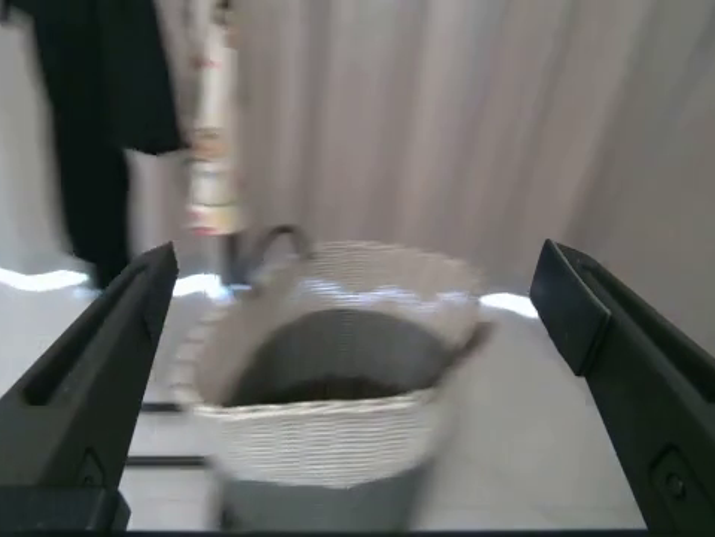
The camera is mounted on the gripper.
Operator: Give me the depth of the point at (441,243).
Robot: ~59.2 in.
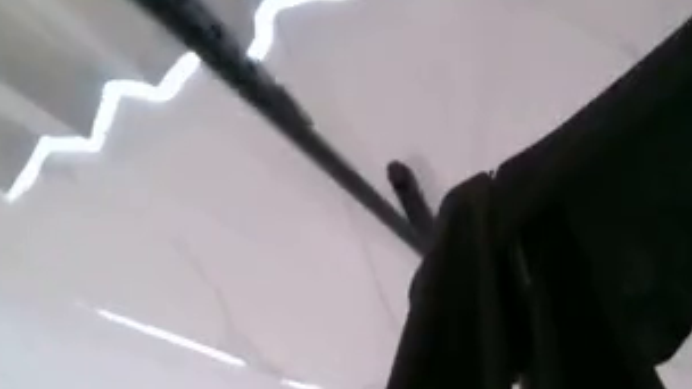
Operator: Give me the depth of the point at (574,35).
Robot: ~48.2 in.
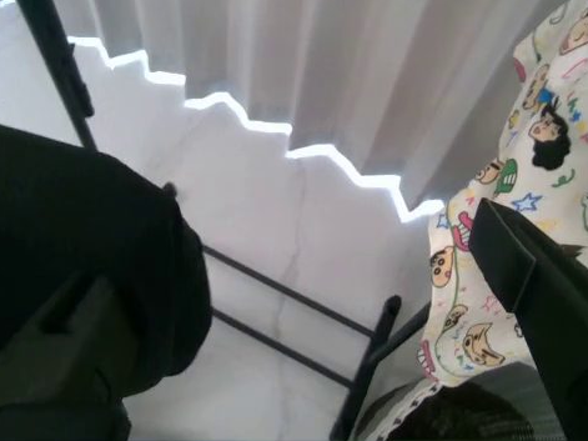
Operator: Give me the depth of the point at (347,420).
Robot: ~37.7 in.
